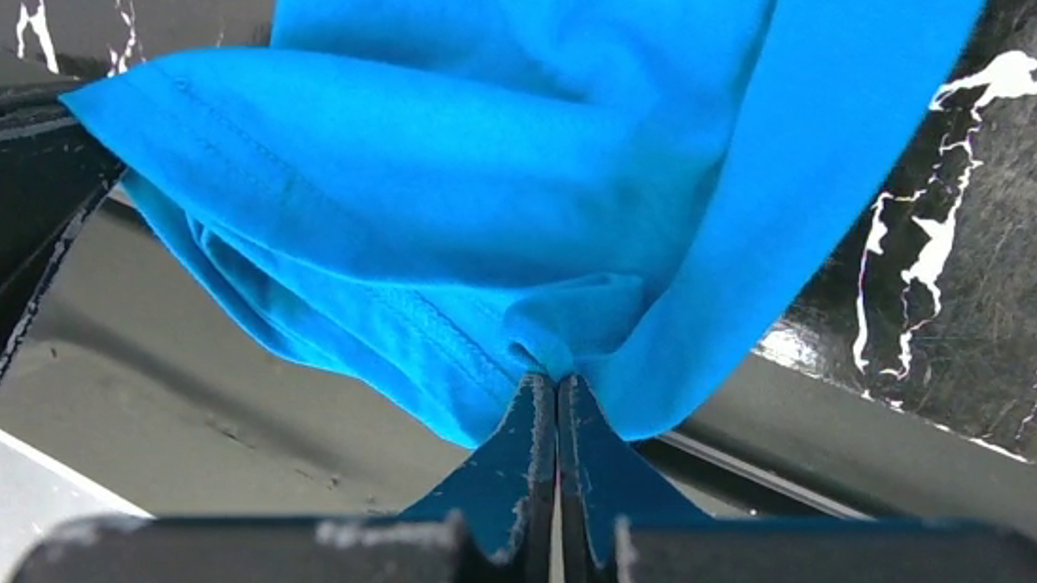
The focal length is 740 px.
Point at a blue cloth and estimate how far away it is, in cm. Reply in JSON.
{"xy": [581, 93], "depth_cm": 17.0}
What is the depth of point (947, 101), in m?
0.15
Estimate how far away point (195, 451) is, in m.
0.27
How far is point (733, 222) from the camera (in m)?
0.16
